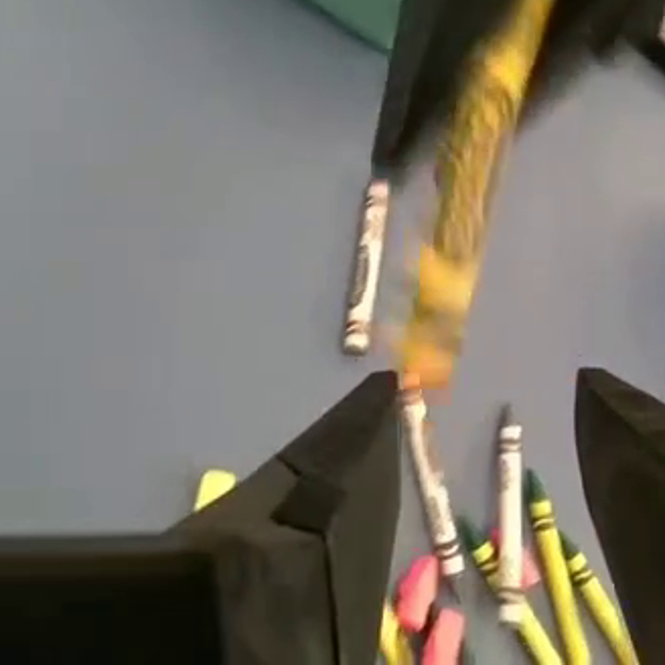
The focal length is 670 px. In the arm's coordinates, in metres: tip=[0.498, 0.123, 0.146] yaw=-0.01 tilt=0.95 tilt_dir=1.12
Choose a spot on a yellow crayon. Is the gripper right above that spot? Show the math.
Yellow crayon: at (538, 503)
Spot straight below the gripper: (234, 523)
Offset right in the picture ≈ 0.126 m
Offset up in the picture ≈ 0.017 m
Picture right, in the arm's axes = (cos(yaw), sin(yaw)) = (cos(-0.01), sin(-0.01)) = (1.000, -0.010)
Picture up, in the arm's axes = (-sin(yaw), cos(yaw)) = (0.010, 1.000)
Move = offset right × picture right + offset up × picture up = 0.126 × (1.000, -0.010) + 0.017 × (0.010, 1.000) = (0.126, 0.016) m
Goal = tip + move = (0.498, 0.123) + (0.126, 0.016) = (0.624, 0.139) m
Length of the move = √(0.126² + 0.016²) = 0.127 m
Lined up (within 0.02 m)? 0.127 ≥ 0.02, so no
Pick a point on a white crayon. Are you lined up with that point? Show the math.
White crayon: at (376, 191)
Spot straight below the gripper: (234, 523)
Offset right in the picture ≈ 0.040 m
Offset up in the picture ≈ 0.139 m
Picture right, in the arm's axes = (cos(yaw), sin(yaw)) = (cos(-0.01), sin(-0.01)) = (1.000, -0.010)
Picture up, in the arm's axes = (-sin(yaw), cos(yaw)) = (0.010, 1.000)
Move = offset right × picture right + offset up × picture up = 0.040 × (1.000, -0.010) + 0.139 × (0.010, 1.000) = (0.041, 0.139) m
Goal = tip + move = (0.498, 0.123) + (0.041, 0.139) = (0.539, 0.262) m
Length of the move = √(0.041² + 0.139²) = 0.145 m
Lined up (within 0.02 m)? 0.145 ≥ 0.02, so no
